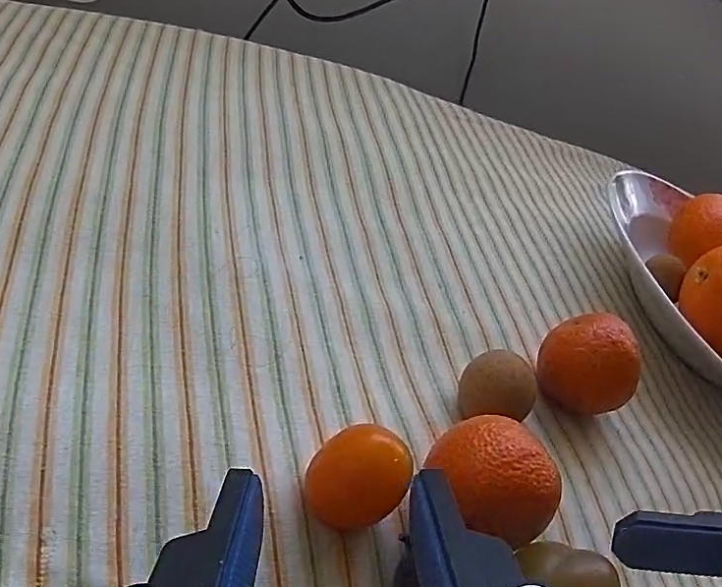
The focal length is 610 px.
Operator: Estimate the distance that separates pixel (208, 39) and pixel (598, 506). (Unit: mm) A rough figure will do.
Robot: 292 mm.
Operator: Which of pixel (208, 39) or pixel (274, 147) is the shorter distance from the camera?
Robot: Pixel (274, 147).
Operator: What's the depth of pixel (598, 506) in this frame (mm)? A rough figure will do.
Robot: 178 mm.
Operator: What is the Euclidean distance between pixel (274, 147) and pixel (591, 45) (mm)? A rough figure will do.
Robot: 397 mm.
